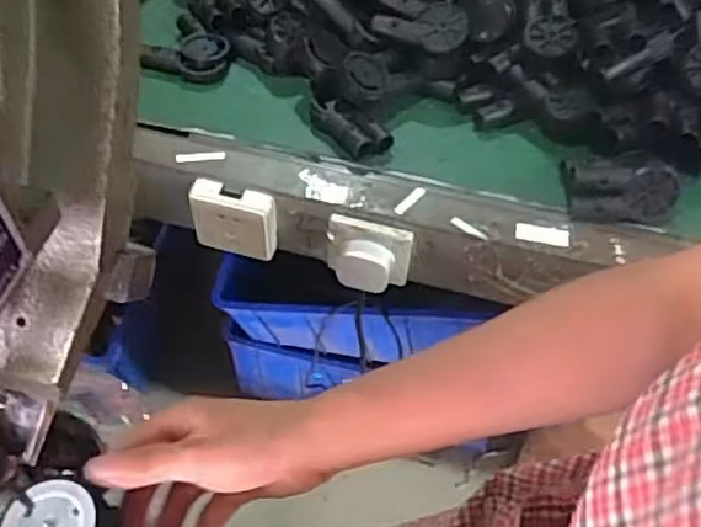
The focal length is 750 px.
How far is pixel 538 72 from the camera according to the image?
81.0 centimetres

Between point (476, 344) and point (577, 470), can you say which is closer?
point (476, 344)

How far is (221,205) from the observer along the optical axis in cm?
74.3

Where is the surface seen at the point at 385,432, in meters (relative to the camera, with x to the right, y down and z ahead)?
(0.019, 0.090, 0.400)

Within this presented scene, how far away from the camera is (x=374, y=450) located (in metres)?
0.402

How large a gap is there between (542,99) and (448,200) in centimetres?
16.7

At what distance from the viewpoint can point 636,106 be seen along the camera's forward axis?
31.28 inches

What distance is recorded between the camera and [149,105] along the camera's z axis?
806mm

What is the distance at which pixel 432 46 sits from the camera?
0.813 m

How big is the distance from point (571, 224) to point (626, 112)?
0.150 meters

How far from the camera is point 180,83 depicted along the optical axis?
837mm

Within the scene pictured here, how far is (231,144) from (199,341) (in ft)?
2.160

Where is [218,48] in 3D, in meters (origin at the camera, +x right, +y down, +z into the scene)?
(-0.150, -0.243, 0.850)

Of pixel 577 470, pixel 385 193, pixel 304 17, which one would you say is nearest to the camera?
pixel 577 470

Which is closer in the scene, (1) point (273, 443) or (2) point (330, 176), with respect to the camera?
(1) point (273, 443)

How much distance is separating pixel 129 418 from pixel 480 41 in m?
0.544

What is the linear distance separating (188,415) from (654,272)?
0.263 metres

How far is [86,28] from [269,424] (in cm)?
22.0

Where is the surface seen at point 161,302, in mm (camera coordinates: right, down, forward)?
(-326, 67, 1295)

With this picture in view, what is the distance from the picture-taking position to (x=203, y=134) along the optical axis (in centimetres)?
79.1

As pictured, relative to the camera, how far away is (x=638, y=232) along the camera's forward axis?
73.6 centimetres

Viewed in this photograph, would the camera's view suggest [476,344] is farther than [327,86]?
No

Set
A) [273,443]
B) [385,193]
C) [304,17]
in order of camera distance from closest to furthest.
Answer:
[273,443] → [385,193] → [304,17]
